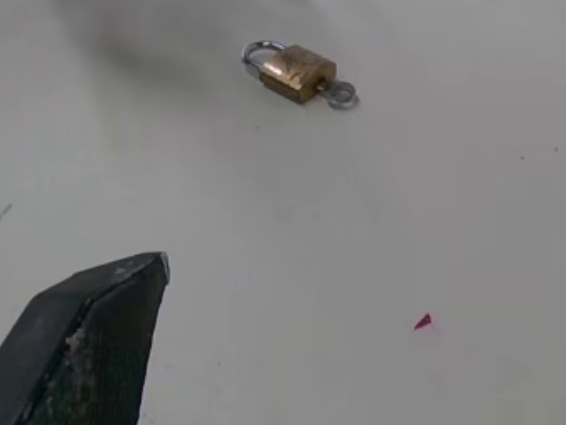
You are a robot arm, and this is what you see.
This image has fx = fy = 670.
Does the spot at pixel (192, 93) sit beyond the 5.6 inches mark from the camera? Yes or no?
Yes.

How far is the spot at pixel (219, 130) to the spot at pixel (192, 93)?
1 inch.

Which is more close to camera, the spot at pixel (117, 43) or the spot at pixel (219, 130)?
The spot at pixel (219, 130).

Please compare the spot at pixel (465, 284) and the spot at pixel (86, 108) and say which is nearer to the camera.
The spot at pixel (465, 284).

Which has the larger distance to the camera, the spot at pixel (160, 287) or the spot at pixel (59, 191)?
The spot at pixel (59, 191).

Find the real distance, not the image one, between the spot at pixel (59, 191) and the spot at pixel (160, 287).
6 inches.

